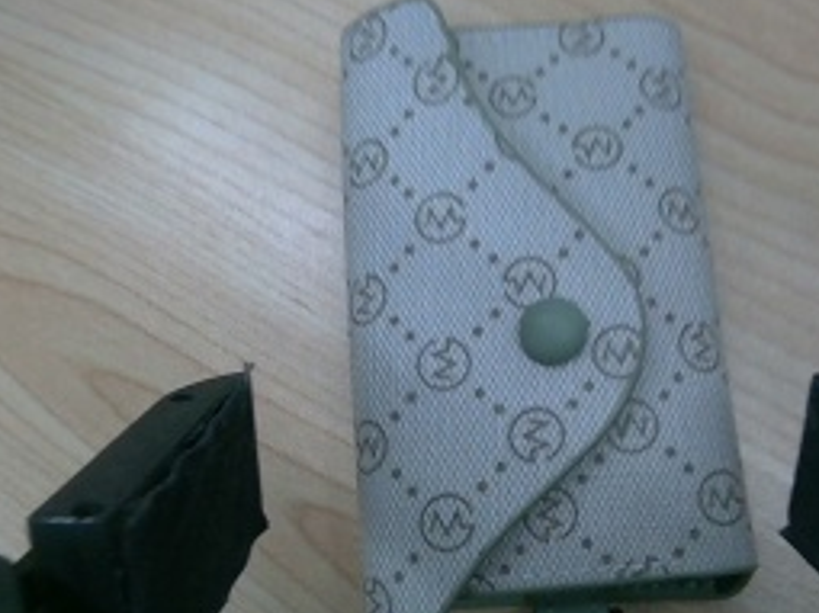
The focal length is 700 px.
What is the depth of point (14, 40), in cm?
15.2
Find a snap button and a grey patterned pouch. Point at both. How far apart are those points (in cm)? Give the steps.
Snap button: at (554, 325), depth ≈ 10.9 cm
Grey patterned pouch: at (547, 454), depth ≈ 10.5 cm
Difference in the image plane ≈ 2.0 cm
Depth difference = 10.9 − 10.5 = 0.4 cm
Straight-line distance = √(difference in the image plane² + depth difference²) = √(2.0² + 0.4²) = 2.0 cm
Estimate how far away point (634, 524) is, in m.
0.11
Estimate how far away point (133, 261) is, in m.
0.14
